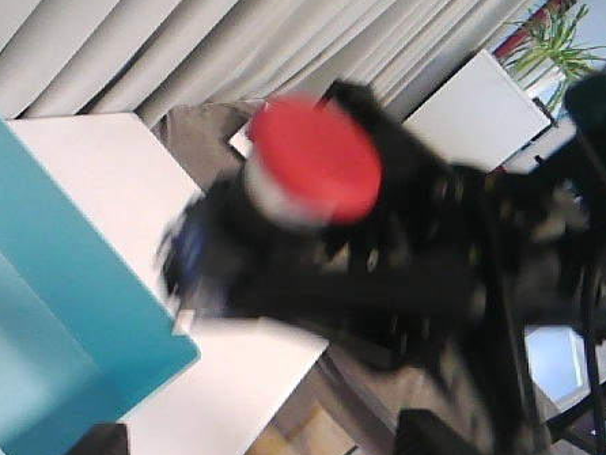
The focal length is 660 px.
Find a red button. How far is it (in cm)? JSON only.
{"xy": [319, 155], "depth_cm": 16.9}
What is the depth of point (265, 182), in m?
0.17
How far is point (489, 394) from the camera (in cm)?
22.2
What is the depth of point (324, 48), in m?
1.52
